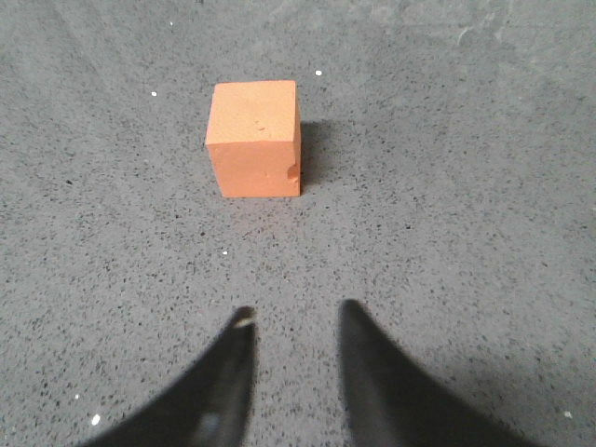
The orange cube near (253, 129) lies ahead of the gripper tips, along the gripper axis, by 21 cm.
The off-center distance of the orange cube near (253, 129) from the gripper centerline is 3 cm to the left.
